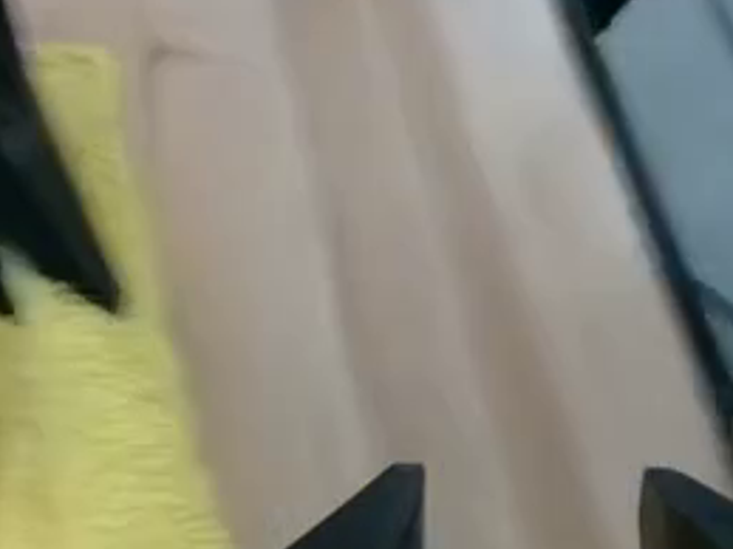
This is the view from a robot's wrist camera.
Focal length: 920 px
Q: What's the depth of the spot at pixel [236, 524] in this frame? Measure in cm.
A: 22.0 centimeters, roughly.
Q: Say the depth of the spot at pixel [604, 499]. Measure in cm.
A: Depth: 27.4 centimeters.
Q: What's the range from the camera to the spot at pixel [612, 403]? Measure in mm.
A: It's about 297 millimeters away.
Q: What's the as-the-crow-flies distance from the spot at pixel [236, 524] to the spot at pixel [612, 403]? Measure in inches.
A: Best guess: 5.4 inches.
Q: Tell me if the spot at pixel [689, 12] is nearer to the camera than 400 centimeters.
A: Yep
